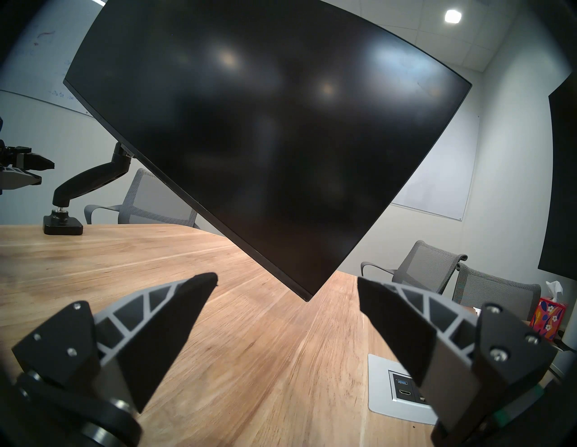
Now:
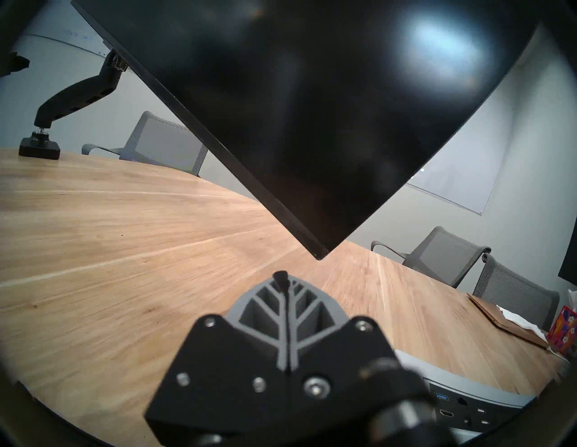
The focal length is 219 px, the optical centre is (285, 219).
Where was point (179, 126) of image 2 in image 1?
hidden
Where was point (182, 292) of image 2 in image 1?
[222, 334]
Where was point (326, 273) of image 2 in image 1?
[317, 304]
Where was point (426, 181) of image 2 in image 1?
[405, 196]
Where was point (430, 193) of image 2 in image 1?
[410, 208]
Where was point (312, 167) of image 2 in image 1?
[295, 246]
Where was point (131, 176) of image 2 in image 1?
[148, 242]
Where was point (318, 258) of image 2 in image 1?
[307, 300]
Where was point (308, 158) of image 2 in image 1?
[292, 241]
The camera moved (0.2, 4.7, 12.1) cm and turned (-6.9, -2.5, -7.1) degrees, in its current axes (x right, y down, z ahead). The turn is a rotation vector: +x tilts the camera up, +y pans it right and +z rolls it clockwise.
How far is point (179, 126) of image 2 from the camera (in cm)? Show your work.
Same point in image 1: hidden, so can't triangulate
Estimated depth ≈ 118.9 cm
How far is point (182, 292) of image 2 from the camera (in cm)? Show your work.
Same point in image 1: (222, 334)
Lens distortion: too large to triangulate
Estimated depth ≈ 18.7 cm
